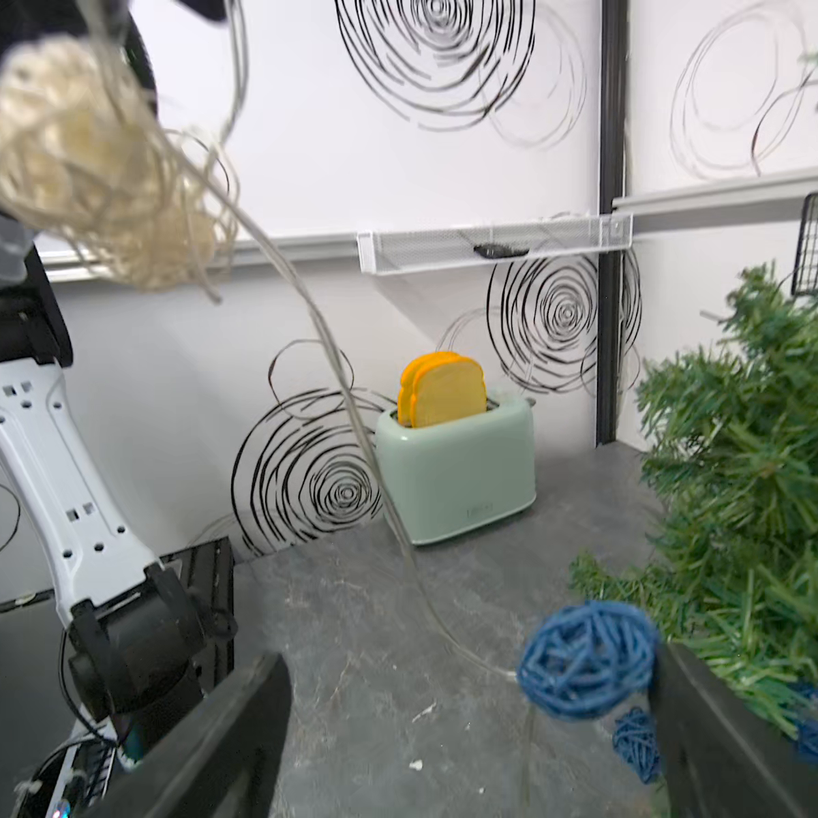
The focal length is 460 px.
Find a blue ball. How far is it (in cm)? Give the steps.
Pixel: (570, 686)
Edge pixels: (528, 697), (648, 620)
Size in the image = √((648 - 528)² + (697 - 620)²) = 143 px
Actual size ≈ 2.9 cm
Distance from the camera = focal length · actual size / size in the image = 460 · 2.9 / 143 = 9.3 cm
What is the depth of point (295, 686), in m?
0.45
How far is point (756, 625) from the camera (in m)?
0.19
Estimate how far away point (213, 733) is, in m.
0.07
